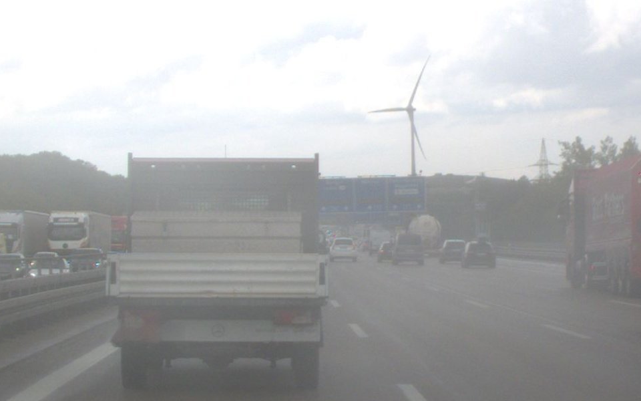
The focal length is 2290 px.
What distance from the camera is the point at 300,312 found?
20.1 metres

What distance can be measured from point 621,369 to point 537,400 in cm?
527

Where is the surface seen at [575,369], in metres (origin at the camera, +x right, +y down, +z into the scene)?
(2.96, 1.95, 26.62)

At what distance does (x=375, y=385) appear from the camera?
23.6 m

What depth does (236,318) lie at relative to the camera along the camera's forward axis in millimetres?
22778

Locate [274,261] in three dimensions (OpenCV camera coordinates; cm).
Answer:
(-40, 53, 1991)

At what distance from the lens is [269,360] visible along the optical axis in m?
20.4

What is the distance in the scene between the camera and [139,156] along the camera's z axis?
22.6 meters

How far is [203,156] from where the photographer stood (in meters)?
22.6

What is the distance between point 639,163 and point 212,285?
4226cm

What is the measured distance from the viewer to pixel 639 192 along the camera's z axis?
6111 centimetres

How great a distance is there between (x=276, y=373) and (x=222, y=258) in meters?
1.15

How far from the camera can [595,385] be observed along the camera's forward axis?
933 inches

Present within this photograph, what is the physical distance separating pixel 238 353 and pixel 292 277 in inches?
34.9

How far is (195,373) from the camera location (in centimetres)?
2004

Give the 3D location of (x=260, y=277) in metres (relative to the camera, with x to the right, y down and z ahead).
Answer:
(-0.53, 0.67, 19.89)
